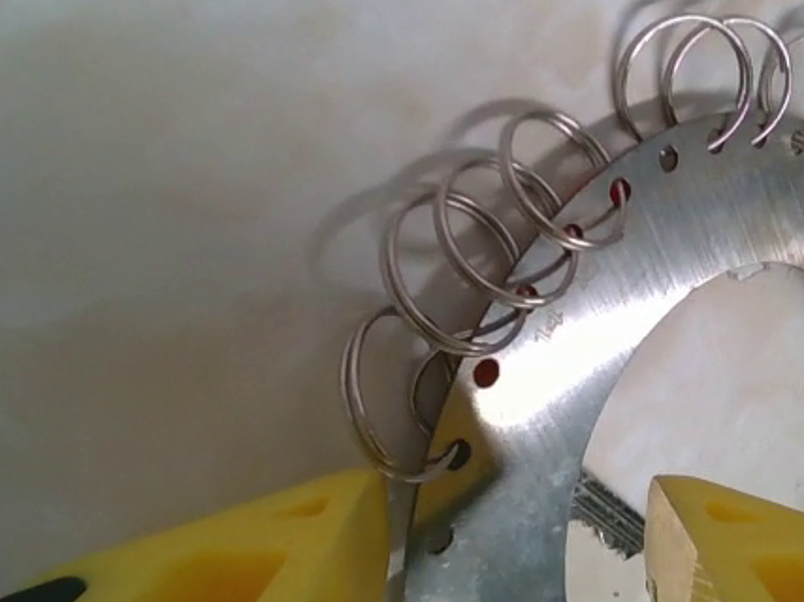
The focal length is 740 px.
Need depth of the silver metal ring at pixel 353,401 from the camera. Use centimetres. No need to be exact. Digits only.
10
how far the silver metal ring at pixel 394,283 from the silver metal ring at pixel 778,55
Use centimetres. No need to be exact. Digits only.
9
